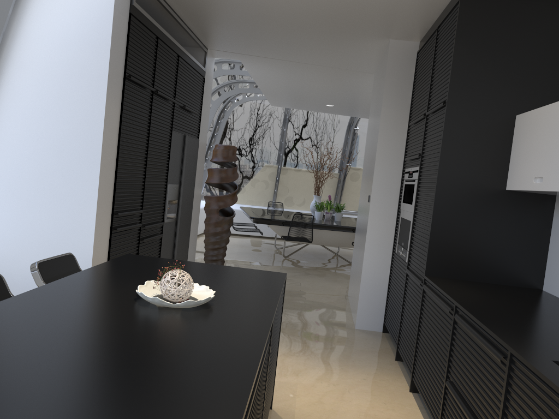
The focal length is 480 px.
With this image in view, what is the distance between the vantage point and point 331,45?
17.0ft

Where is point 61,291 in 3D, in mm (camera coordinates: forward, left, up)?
(2031, 915, -342)

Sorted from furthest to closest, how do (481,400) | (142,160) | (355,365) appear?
1. (142,160)
2. (355,365)
3. (481,400)

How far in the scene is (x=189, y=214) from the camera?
5.88m

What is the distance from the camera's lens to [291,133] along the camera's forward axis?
11357 mm

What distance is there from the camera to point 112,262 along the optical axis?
8.90 feet

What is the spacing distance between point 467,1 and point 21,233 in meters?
3.58

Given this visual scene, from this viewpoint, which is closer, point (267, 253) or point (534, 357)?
point (534, 357)

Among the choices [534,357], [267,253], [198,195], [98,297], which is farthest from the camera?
[267,253]

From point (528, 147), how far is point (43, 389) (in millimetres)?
2998

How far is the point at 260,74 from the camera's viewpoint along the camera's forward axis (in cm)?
700

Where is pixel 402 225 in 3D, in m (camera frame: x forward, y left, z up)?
(4.52, -1.14, -0.15)

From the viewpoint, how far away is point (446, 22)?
12.2 feet

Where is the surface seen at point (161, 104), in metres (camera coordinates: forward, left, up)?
(4.54, 1.11, 0.99)

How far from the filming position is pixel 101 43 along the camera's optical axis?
3.44 meters

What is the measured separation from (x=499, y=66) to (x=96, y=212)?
119 inches

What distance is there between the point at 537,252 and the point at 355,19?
96.9 inches

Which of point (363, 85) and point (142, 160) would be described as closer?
point (142, 160)

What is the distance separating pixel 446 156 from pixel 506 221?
0.62 m

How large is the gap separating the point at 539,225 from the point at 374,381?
1624 mm

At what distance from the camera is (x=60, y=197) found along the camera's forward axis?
3524 mm

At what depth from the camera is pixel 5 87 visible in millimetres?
3522
